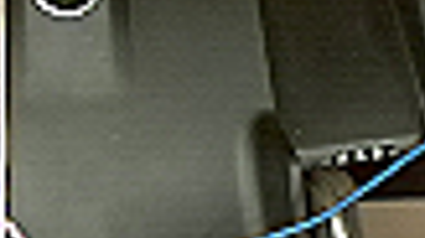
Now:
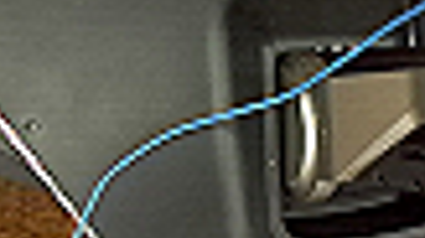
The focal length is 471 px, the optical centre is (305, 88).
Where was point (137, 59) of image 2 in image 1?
[169, 187]
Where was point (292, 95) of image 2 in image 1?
[323, 219]
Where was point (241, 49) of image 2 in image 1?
[269, 169]
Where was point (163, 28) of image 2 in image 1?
[193, 154]
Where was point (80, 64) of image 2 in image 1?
[115, 197]
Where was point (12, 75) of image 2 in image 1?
[52, 215]
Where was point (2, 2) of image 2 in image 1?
[43, 146]
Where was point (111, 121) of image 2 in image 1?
out of view
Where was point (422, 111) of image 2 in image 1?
out of view
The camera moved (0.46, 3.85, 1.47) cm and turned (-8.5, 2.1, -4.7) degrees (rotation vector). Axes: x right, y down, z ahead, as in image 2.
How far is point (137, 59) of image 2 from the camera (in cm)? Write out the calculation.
Match in image 1: (169, 187)
Lens distortion: small
With the camera's turn undone = (169, 187) rotated by (8.5, -2.1, 4.7) degrees = (148, 105)
Shift in y = 105 - 59 = 46 px
Pixels from centre = 105 - 88 = 17 px
Depth = (focal length * move down - pixels from centre * move ahead) / shift = (471 * 3.85 - 17 * 1.47) / 46 = (1813.35 - 24.99) / 46 = 1788.36 / 46 = 38.9 cm
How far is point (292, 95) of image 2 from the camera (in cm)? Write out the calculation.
Match in image 1: (323, 219)
Lens distortion: small
With the camera's turn undone = (323, 219) rotated by (8.5, -2.1, 4.7) degrees = (298, 147)
Shift in y = 147 - 95 = 52 px
Pixels from centre = 147 - 88 = 59 px
Depth = (focal length * move down - pixels from centre * move ahead) / shift = (471 * 3.85 - 59 * 1.47) / 52 = (1813.35 - 86.73) / 52 = 1726.62 / 52 = 33.2 cm
